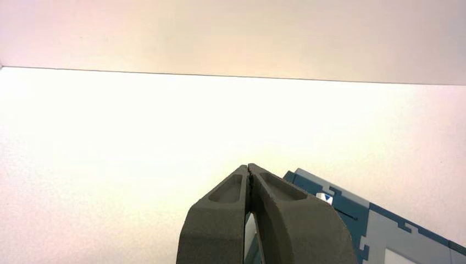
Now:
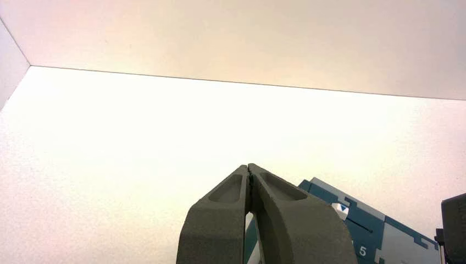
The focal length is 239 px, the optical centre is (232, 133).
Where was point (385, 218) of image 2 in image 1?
[370, 205]
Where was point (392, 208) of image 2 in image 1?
[378, 195]
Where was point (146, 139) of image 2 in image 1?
[128, 138]
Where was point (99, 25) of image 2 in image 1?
[73, 21]
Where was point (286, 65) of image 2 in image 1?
[269, 57]
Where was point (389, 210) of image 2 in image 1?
[375, 197]
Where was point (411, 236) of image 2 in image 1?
[395, 221]
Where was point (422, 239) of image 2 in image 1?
[406, 223]
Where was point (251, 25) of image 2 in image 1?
[230, 16]
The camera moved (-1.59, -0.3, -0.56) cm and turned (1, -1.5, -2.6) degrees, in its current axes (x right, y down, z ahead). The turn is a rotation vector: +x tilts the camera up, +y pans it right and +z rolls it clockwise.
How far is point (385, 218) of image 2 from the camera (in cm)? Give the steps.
Same point in image 1: (370, 205)
Lens distortion: small
Without the rotation = (370, 205) rotated by (-1, 1.5, 2.6) degrees = (376, 217)
Parallax in x = 376 - 385 = -9 px, too small to triangulate
Depth ~ 29.6 cm
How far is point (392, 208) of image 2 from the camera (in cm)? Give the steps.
Same point in image 1: (378, 195)
Lens distortion: small
Without the rotation = (378, 195) rotated by (-1, 1.5, 2.6) degrees = (384, 207)
Parallax in x = 384 - 392 = -8 px, too small to triangulate
Depth ~ 40.0 cm
